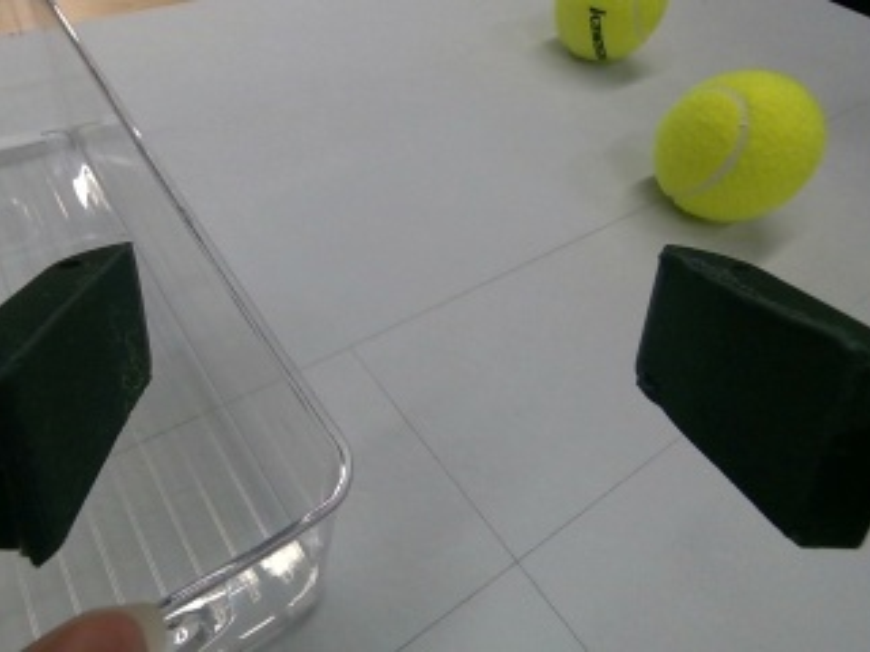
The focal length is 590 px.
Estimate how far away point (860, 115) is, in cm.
37.2
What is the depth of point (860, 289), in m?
0.267
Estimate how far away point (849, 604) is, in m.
0.175
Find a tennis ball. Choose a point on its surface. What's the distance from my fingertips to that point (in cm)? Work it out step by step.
Where the fingertips would meet: pixel (382, 300), depth: about 10.8 cm
Tennis ball: pixel (738, 153), depth: about 24.5 cm
Forward = object depth - fingertip depth = 24.5 - 10.8 = 13.7 cm
Right of the fingertips: about 15.5 cm
Down from the fingertips: about -6.8 cm
Distance = sqrt(forward^2 + right^2 + down^2) = sqrt(13.7^2 + 15.5^2 + (-6.8)^2) = 21.8 cm
